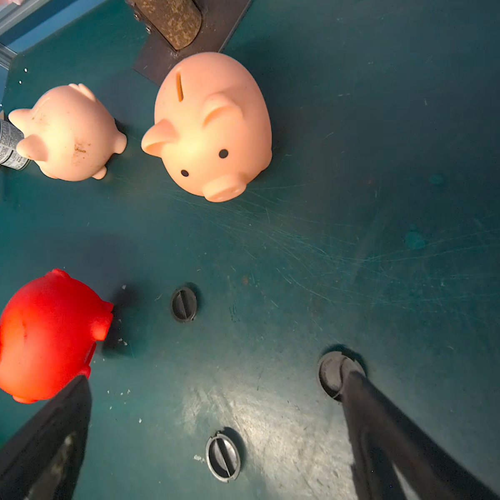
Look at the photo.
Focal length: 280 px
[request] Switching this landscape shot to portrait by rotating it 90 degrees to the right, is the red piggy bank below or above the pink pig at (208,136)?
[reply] above
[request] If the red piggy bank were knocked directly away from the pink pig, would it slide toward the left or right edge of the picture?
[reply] left
